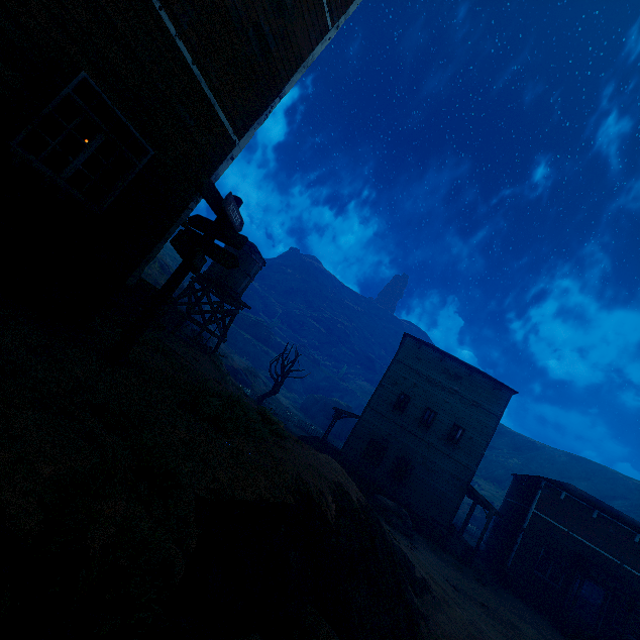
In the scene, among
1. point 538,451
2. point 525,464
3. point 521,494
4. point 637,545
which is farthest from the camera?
point 538,451

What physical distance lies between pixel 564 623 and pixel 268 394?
74.7 ft

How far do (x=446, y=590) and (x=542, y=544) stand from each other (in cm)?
1308

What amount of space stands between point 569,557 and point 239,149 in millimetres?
27998

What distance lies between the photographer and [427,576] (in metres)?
11.2

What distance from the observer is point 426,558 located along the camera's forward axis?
1560cm

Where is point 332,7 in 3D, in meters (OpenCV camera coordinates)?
(0.29, -7.60, 7.89)

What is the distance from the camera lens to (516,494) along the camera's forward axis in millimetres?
25520

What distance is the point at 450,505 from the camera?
67.7 ft

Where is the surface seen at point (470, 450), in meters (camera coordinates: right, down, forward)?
(9.98, 8.73, 21.46)

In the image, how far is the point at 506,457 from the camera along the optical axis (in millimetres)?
64334

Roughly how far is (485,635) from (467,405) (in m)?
13.4

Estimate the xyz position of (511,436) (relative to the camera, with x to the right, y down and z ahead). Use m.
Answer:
(44.29, 27.25, 75.10)

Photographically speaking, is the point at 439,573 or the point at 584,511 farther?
the point at 584,511

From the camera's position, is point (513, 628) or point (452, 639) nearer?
point (452, 639)

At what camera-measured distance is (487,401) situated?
22294 mm

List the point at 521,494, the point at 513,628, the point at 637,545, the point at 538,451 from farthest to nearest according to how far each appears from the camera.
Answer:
the point at 538,451 → the point at 521,494 → the point at 637,545 → the point at 513,628

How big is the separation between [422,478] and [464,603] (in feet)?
28.6

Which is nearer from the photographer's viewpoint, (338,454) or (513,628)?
(513,628)

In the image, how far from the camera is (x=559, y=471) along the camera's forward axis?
61.4m

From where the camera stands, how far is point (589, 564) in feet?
60.6

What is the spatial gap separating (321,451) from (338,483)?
19.7 m

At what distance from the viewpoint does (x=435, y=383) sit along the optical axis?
75.9 feet
